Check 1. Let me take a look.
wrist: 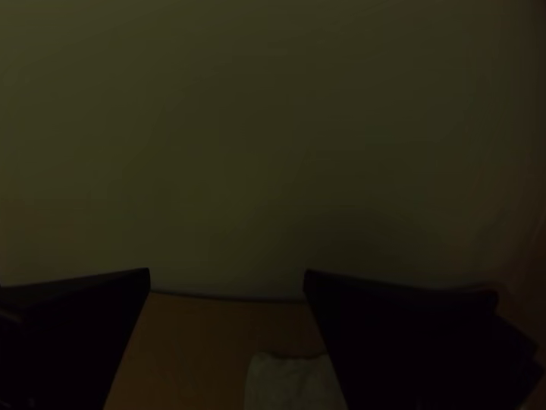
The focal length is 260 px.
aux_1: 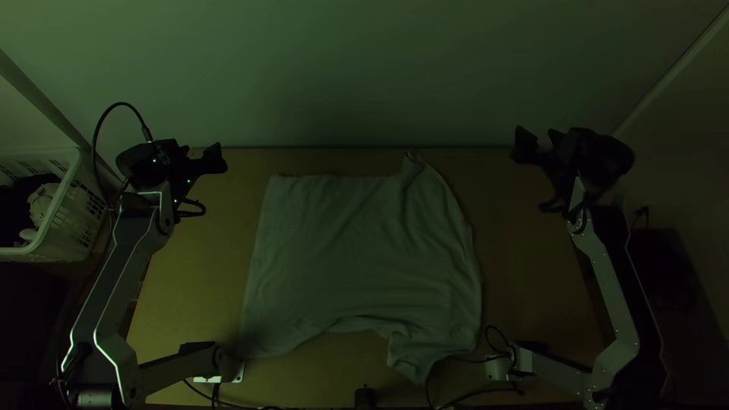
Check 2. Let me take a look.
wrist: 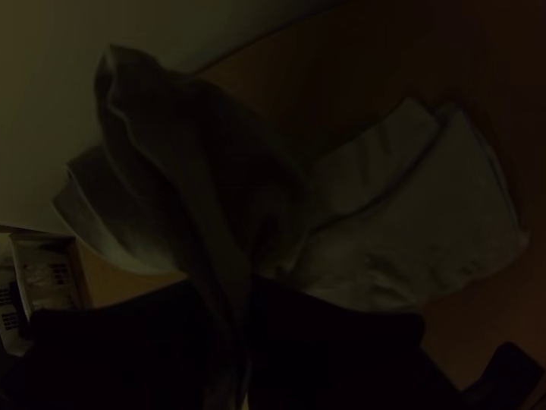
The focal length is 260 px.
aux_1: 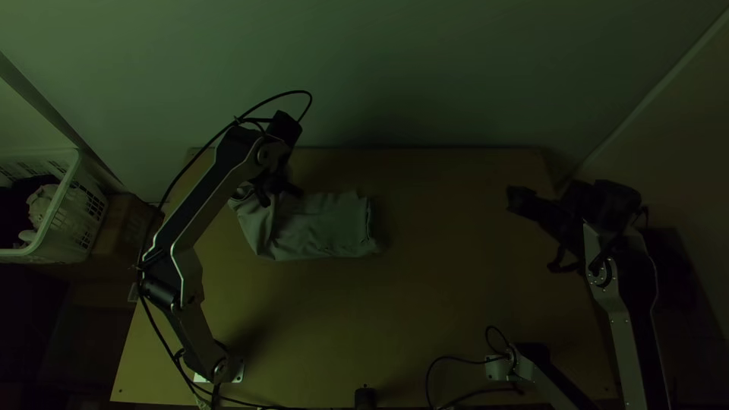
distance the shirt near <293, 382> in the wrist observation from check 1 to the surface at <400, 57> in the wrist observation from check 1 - 51.2 cm.
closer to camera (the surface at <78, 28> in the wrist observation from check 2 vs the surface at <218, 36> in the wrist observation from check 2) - The surface at <78, 28> in the wrist observation from check 2.
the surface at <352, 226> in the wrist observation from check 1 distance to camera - 44.3 cm.
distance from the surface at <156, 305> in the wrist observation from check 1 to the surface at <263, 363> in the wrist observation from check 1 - 21.5 cm.
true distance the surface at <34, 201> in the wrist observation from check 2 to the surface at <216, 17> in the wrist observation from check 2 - 58.2 cm.
